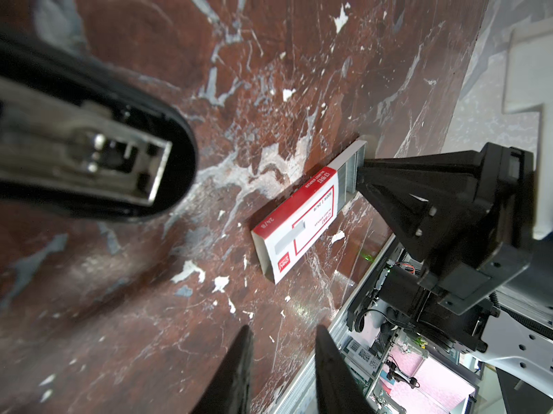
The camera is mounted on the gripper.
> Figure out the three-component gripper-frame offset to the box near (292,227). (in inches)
0.3 inches right, 0.7 inches up and 2.1 inches forward
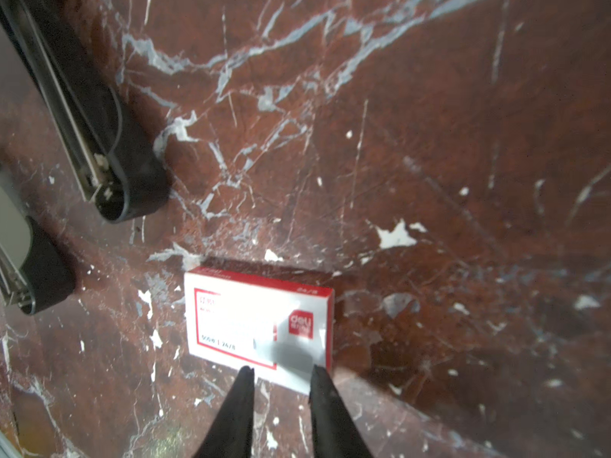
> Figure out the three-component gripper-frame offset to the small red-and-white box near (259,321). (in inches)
0.3 inches left, 0.3 inches up and 0.7 inches forward
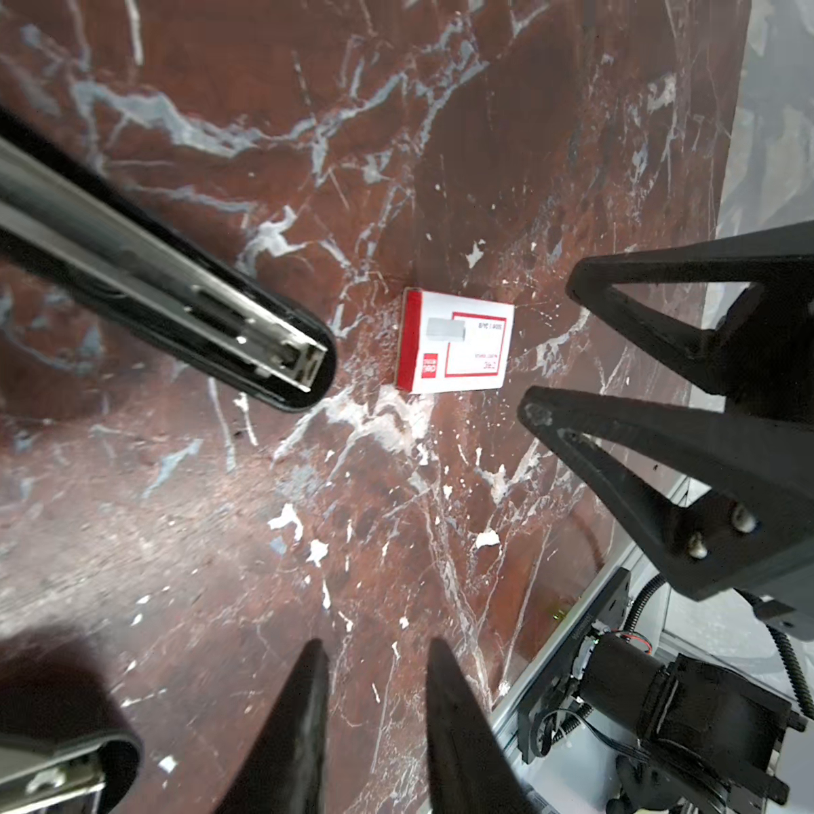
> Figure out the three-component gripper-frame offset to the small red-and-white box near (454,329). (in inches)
1.4 inches right, 1.0 inches up and 5.1 inches forward
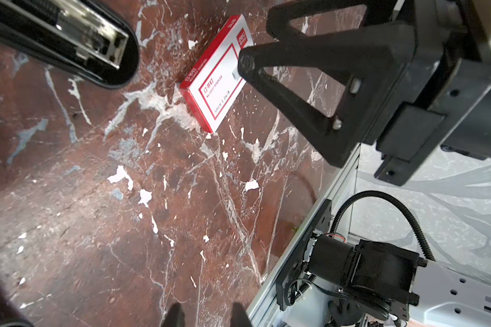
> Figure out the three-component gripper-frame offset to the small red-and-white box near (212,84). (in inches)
0.2 inches right, 2.1 inches up and 4.8 inches forward
